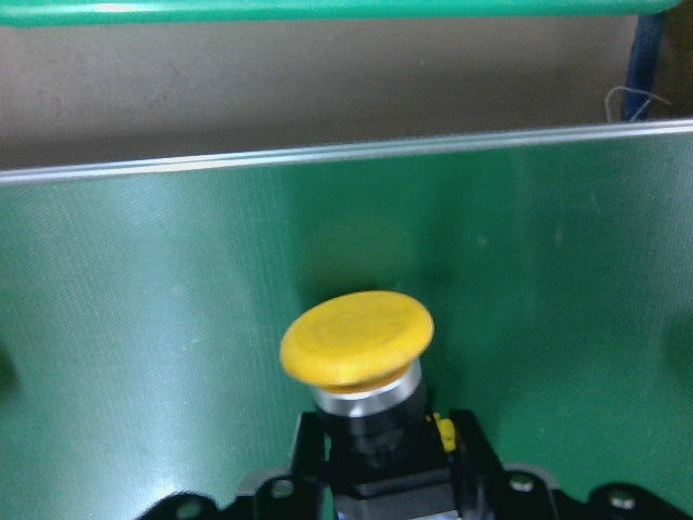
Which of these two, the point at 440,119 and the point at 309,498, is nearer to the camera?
the point at 309,498

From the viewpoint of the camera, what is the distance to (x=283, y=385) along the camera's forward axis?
152 mm

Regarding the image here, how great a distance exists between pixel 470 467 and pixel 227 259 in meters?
0.08

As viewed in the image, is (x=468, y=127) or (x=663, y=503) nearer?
(x=663, y=503)

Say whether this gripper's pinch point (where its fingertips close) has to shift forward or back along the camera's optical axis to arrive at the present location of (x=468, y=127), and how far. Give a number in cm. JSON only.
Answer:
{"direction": "forward", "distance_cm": 3.4}

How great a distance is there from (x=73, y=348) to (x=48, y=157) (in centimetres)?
9.1

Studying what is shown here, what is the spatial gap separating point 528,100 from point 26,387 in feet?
0.65

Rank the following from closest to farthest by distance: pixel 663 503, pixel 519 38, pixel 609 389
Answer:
pixel 663 503, pixel 609 389, pixel 519 38

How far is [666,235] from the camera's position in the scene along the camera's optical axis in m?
0.14

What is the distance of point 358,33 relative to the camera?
0.599 feet

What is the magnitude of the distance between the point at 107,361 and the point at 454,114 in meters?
0.15

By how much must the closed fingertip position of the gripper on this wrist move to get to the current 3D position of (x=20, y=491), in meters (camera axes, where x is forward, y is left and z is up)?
(0.005, 0.120, -0.019)

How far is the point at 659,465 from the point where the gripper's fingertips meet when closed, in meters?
0.09

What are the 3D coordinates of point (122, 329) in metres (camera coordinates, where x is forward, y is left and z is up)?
(0.146, 0.066, -0.020)

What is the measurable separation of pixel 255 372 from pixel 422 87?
0.12 m

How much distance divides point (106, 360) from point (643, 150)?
0.524 feet

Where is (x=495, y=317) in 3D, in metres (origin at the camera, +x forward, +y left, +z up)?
(0.145, -0.042, -0.017)

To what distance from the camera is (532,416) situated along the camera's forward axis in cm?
15.5

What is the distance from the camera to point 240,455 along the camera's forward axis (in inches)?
6.31

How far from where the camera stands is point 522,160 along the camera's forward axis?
13.0 centimetres

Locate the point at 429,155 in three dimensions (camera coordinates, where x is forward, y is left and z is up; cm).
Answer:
(12.9, -2.1, 2.7)

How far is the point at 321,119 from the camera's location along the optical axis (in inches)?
7.61

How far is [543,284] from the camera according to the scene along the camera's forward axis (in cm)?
14.1

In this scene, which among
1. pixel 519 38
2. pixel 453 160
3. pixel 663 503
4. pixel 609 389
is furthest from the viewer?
pixel 519 38

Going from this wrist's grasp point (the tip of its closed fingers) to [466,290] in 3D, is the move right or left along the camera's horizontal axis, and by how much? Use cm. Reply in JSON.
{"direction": "right", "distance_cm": 2.1}

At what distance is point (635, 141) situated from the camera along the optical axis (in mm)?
128
